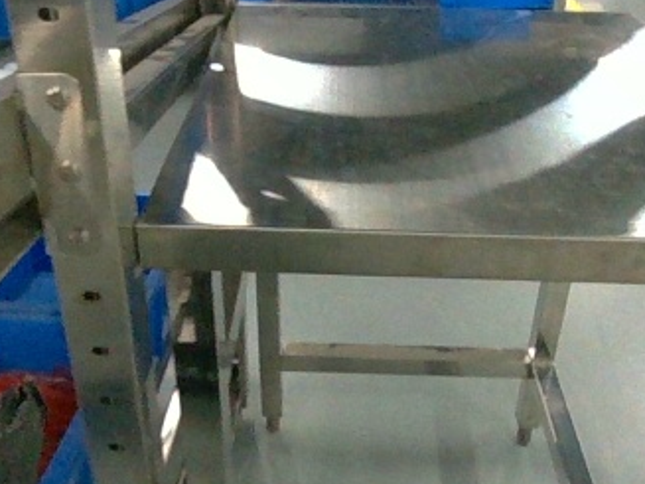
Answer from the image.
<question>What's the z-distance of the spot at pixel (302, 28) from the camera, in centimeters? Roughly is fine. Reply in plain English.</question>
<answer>Estimated at 103cm.</answer>
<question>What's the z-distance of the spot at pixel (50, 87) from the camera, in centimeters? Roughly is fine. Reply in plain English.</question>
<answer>Estimated at 46cm.</answer>
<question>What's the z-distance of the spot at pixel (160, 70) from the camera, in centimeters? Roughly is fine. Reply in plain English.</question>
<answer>Estimated at 71cm.</answer>
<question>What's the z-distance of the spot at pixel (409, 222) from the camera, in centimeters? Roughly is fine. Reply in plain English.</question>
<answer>Estimated at 58cm.</answer>
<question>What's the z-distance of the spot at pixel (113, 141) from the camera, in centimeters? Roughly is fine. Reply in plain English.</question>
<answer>Estimated at 50cm.</answer>
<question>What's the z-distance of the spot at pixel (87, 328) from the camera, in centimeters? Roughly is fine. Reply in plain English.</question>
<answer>Estimated at 56cm.</answer>
